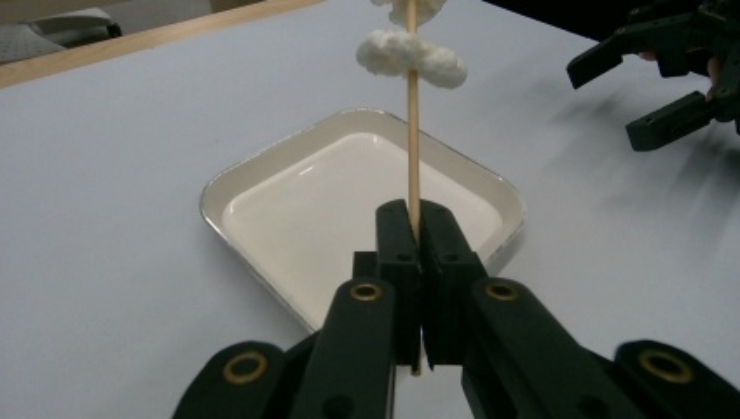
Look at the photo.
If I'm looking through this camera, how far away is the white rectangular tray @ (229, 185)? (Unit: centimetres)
About 23.1 centimetres.
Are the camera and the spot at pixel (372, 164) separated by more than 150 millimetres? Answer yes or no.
Yes.
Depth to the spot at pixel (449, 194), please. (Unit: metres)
0.251 metres from the camera.
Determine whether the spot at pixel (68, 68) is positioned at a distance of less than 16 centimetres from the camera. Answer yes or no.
No.
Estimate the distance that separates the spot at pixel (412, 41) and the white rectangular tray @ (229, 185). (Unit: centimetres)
It comes to 18.0 centimetres.
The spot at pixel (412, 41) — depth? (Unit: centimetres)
That's 8.1 centimetres.
